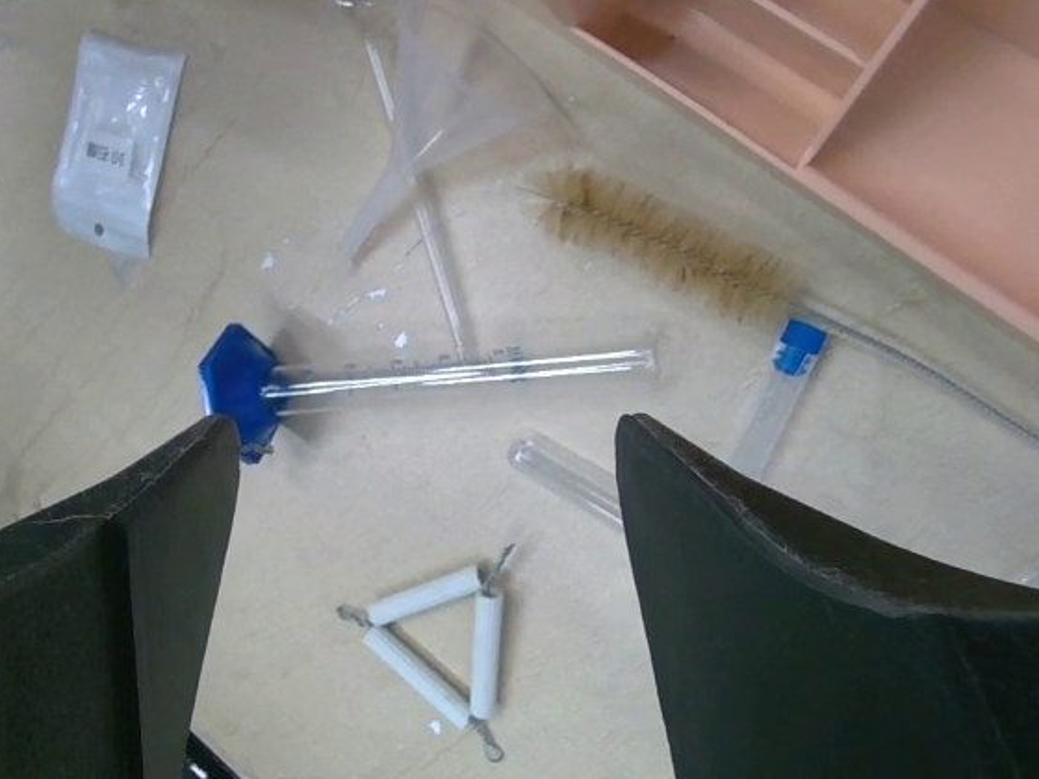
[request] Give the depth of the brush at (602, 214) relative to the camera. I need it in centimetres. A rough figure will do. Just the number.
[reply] 29
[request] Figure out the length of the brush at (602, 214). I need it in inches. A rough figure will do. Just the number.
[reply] 4
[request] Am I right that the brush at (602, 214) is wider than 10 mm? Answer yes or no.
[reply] yes
